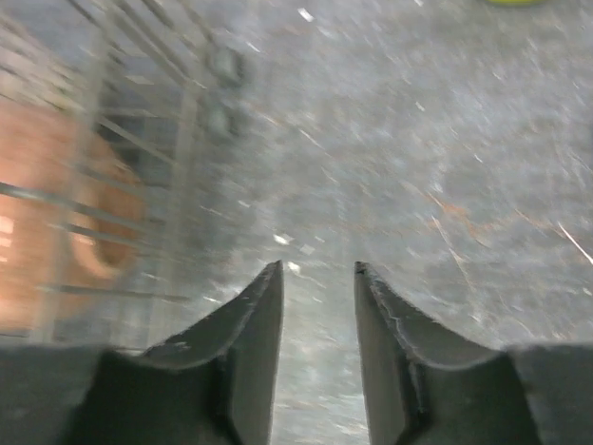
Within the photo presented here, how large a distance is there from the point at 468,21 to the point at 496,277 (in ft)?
0.687

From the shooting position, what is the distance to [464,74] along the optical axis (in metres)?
0.322

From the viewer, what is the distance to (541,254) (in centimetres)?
28.6

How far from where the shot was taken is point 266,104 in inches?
14.28

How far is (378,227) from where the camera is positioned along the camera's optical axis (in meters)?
0.319

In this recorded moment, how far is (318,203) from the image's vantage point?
335mm

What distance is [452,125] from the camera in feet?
1.043

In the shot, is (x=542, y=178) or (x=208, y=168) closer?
(x=542, y=178)

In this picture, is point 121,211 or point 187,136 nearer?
point 121,211

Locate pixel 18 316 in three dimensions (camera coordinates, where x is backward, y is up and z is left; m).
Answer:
(-0.205, -0.045, 0.133)

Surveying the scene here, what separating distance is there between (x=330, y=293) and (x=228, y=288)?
0.085 meters

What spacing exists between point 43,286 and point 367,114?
254 millimetres

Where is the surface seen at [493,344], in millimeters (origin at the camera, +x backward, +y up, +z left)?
(-284, -87, -142)

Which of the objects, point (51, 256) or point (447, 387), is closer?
point (447, 387)

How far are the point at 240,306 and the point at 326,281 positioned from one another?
0.227 m

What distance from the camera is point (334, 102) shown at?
34.7cm

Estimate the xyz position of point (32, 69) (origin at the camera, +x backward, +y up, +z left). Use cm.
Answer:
(-28.4, 10.2, 17.5)

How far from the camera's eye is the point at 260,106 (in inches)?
14.32

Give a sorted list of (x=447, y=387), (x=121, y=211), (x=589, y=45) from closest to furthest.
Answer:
(x=447, y=387)
(x=121, y=211)
(x=589, y=45)

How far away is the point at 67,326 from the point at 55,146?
0.716ft

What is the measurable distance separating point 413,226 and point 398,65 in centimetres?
13.7

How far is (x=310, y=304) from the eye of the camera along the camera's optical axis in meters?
0.323

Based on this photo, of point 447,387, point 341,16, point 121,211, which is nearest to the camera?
point 447,387
